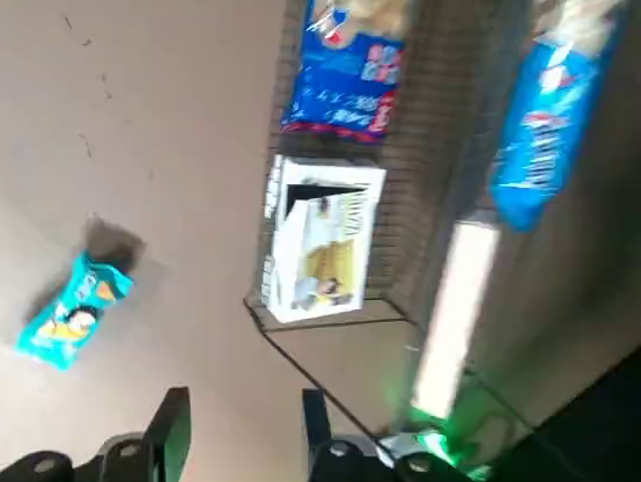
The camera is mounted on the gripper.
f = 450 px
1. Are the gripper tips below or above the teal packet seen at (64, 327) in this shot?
Below.
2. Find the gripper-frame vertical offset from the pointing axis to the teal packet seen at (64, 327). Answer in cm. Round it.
Down 4cm.
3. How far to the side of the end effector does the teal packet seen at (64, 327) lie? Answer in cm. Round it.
Left 18cm.
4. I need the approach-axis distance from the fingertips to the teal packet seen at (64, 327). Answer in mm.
244mm.
